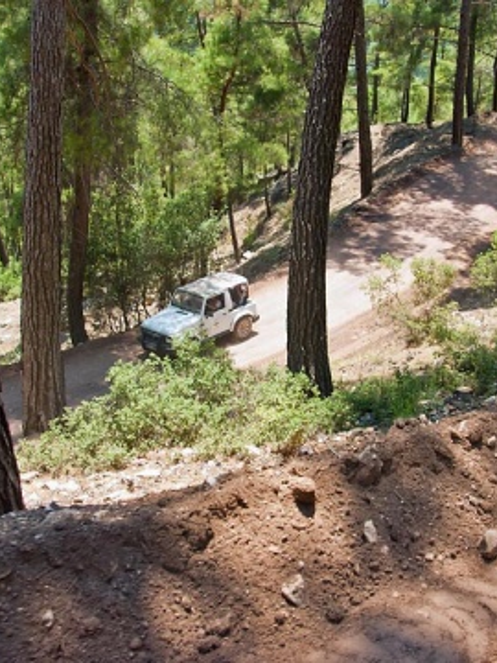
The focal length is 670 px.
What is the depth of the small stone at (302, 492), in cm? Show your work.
Edges: (303, 476), (303, 504)
Real size ≈ 18.2 cm
Size in the image = 504 - 476 = 28 px
Depth = focal length * real size / size in the image = 670 * 18.2 / 28 = 435.5 cm
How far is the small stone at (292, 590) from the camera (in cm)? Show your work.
Edges: (298, 573), (298, 606)
Real size ≈ 19.7 cm
Size in the image = 606 - 573 = 33 px
Depth = focal length * real size / size in the image = 670 * 19.7 / 33 = 400.0 cm
